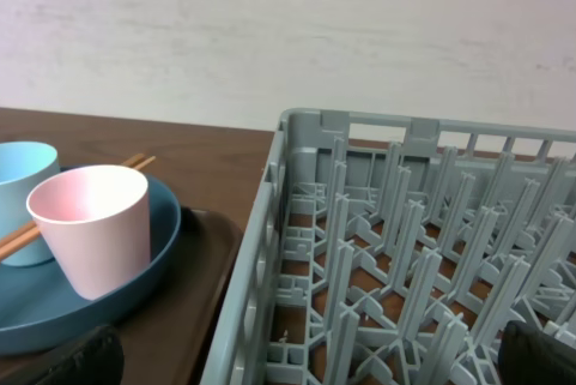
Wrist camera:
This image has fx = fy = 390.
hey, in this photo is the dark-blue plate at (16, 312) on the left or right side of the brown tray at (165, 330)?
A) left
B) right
A
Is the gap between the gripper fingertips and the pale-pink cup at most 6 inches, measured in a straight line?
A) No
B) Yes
A
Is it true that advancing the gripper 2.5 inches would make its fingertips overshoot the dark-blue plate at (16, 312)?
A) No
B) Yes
A
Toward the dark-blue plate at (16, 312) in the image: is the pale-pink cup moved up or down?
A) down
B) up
A
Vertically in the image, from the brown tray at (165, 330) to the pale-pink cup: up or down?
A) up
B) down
A
